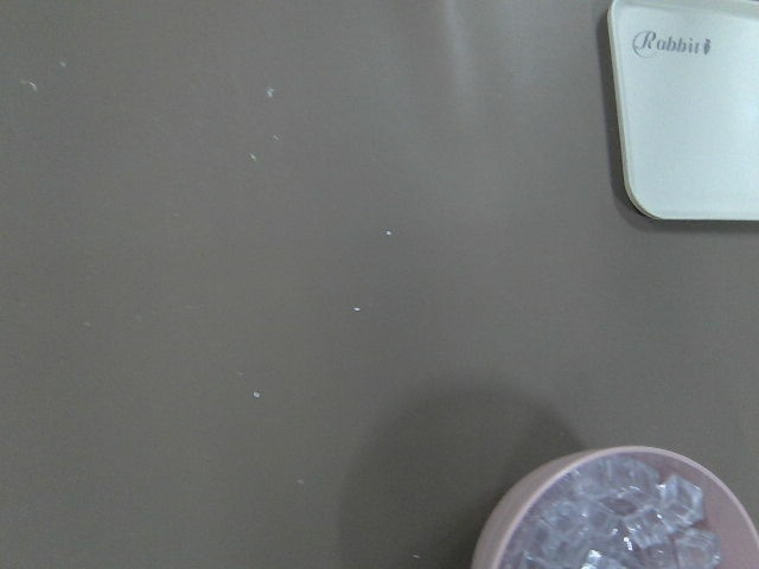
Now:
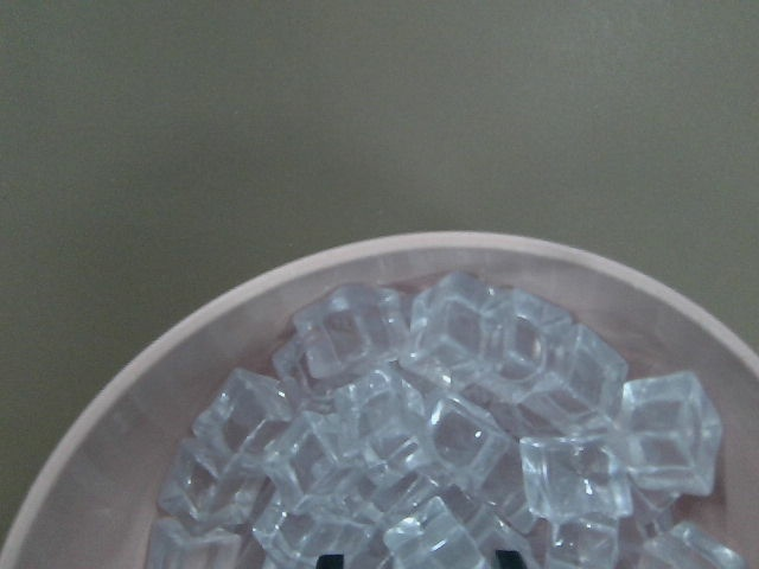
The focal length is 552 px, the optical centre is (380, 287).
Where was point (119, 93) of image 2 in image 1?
[362, 367]
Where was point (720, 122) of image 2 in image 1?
[647, 317]
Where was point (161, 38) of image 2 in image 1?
[378, 334]
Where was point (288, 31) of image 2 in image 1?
[437, 316]
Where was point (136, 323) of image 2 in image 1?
[393, 486]
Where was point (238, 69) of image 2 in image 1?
[417, 341]
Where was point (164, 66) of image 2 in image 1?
[382, 348]
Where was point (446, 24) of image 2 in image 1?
[510, 296]
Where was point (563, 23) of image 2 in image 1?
[565, 283]
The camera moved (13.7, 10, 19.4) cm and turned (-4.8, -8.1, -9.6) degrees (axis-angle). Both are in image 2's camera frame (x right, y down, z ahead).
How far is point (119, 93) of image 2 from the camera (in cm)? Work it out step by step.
Same point in image 1: (362, 367)
Lens distortion: small
With the camera's turn undone = (362, 367) rotated by (4.8, 8.1, 9.6) degrees = (431, 323)
Disparity in x = 431 - 119 = 312 px
Pixels from centre = 431 - 380 = 51 px
Depth = (focal length * move right - pixels from centre * move ahead) / disparity = (552 * 13.7 - 51 * 19.4) / 312 = (7562.4 - 989.4) / 312 = 6573 / 312 = 21.1 cm
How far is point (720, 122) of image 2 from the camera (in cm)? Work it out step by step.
Same point in image 1: (647, 317)
Lens distortion: small
With the camera's turn undone = (647, 317) rotated by (4.8, 8.1, 9.6) degrees = (743, 326)
Disparity in y = 326 - 122 = 204 px
Pixels from centre = 326 - 287 = 39 px
Depth = (focal length * move down - pixels from centre * move ahead) / disparity = (552 * 10 - 39 * 19.4) / 204 = (5520 - 756.6) / 204 = 4763.4 / 204 = 23.3 cm
